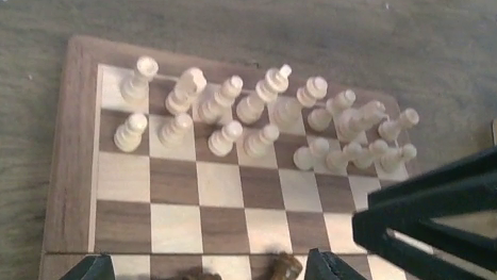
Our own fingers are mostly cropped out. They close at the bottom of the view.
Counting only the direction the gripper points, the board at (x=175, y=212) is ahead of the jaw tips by 13.0 cm.
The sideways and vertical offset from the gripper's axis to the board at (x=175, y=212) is 2.0 cm left and 7.8 cm down.
